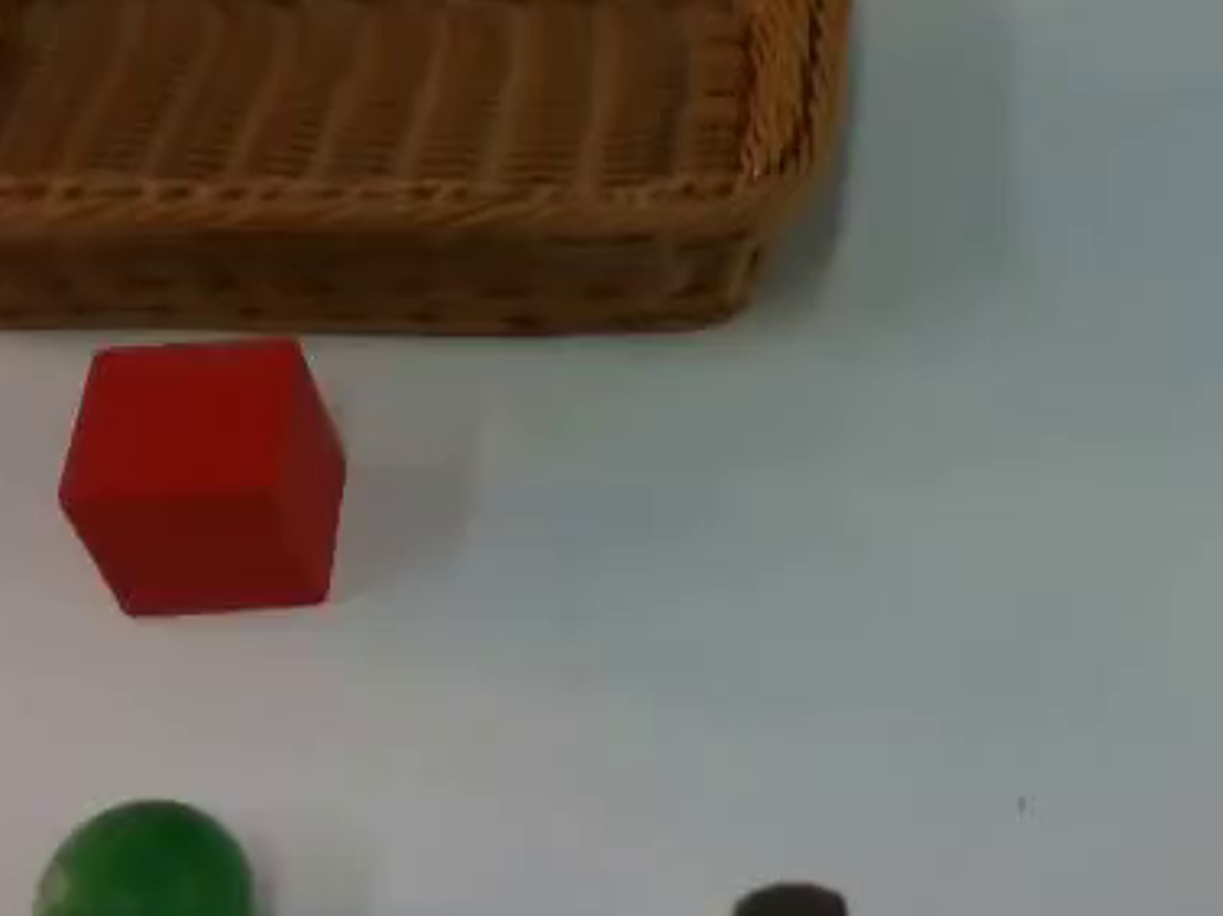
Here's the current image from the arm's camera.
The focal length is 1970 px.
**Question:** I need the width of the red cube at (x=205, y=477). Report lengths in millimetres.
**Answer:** 68 millimetres

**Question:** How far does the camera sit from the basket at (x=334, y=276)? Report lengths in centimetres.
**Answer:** 52.7 centimetres

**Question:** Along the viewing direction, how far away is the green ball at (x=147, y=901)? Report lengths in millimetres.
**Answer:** 404 millimetres

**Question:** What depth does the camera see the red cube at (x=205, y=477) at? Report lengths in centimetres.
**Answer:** 46.0 centimetres

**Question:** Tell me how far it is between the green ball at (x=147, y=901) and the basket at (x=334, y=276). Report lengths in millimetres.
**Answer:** 187 millimetres

